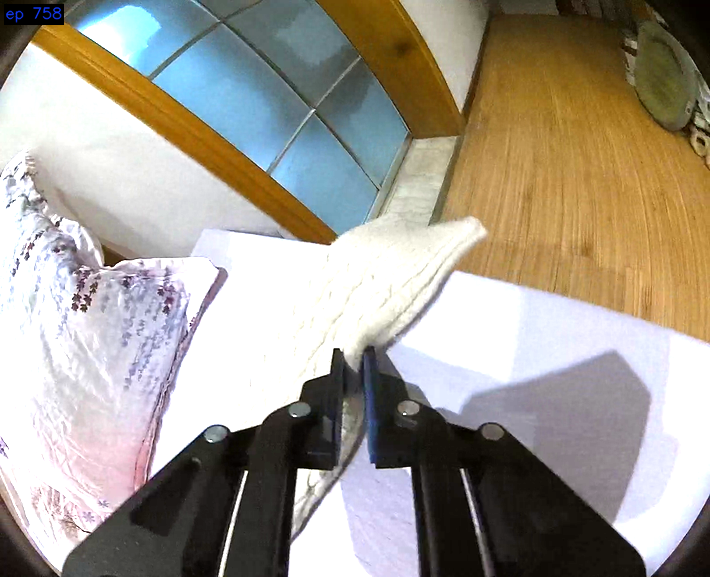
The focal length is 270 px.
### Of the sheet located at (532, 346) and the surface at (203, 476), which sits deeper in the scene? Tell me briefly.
It would be the sheet located at (532, 346).

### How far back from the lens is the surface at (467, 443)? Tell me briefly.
About 6.4 centimeters.

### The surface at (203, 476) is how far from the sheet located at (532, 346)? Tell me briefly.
Around 12.8 centimeters.

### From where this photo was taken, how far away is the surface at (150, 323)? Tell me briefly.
About 21.1 centimeters from the camera.

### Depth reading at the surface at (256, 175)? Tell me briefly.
It's 41.2 centimeters away.

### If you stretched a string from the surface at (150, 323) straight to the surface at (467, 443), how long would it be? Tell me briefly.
My estimate is 27.0 centimeters.

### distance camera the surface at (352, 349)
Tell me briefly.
Somewhere near 13.2 centimeters.

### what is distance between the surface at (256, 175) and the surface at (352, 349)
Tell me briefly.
Straight line: 39.1 centimeters.

